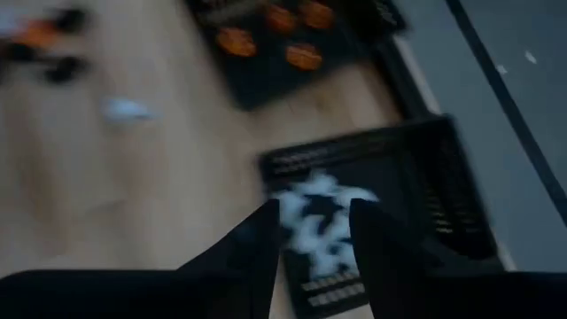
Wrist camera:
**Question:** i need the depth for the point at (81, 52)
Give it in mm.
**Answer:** In this image, the depth of the point at (81, 52) is roughly 249 millimetres.

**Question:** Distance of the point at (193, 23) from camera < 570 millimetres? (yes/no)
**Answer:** Yes.

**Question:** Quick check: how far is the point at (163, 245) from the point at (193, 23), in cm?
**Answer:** The point at (193, 23) lies at a distance from the point at (163, 245) of about 19.7 centimetres.

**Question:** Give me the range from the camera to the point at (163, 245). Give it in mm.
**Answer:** The point at (163, 245) sits 227 millimetres from the camera.

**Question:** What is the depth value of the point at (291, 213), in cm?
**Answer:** The point at (291, 213) lies at roughly 22.9 centimetres from the camera.

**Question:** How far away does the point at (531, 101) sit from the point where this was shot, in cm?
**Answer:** The camera is separated from the point at (531, 101) by 111.2 centimetres.

